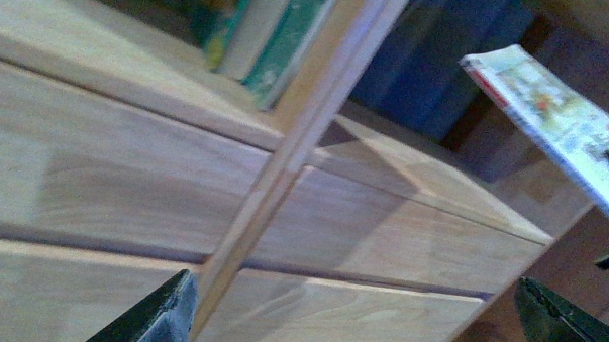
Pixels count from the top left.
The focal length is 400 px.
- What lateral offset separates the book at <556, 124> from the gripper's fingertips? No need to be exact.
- right 21 centimeters
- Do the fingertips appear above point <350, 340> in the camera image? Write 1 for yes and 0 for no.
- 1
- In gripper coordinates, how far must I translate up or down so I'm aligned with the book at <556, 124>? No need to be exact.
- down 5 centimeters
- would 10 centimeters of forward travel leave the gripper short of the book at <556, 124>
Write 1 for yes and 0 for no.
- 1
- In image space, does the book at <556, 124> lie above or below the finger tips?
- above
